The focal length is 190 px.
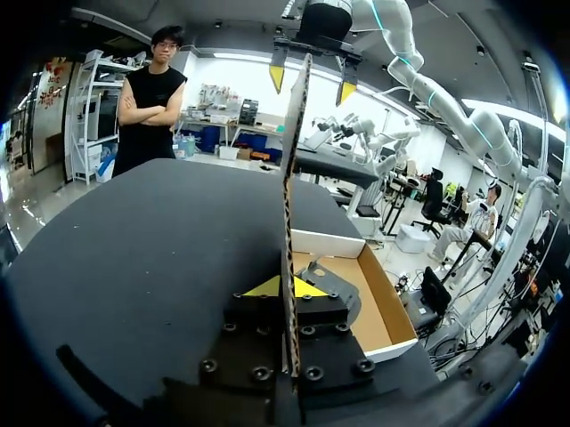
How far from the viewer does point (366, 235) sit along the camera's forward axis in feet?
6.044

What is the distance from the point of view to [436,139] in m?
4.352

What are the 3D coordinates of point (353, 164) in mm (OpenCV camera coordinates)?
(593, -401, 1572)

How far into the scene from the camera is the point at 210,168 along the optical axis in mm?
596

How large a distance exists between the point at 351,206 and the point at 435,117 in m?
4.901

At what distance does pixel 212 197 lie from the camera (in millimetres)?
408

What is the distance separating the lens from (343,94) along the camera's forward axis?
213 millimetres

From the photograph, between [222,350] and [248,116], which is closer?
[222,350]

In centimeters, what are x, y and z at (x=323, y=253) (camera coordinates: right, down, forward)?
(6.1, 7.3, 30.1)

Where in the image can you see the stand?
(337, 298)

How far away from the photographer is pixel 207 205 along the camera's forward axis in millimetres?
369

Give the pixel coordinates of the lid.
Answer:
[291,160]

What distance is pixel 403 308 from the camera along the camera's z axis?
18.1 cm

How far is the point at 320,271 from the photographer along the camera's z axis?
0.785ft

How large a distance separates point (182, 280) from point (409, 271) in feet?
6.767

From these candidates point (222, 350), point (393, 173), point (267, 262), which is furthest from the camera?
point (393, 173)

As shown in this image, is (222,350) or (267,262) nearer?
(222,350)

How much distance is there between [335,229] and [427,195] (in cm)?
298.7

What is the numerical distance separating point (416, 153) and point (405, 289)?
506.4 cm
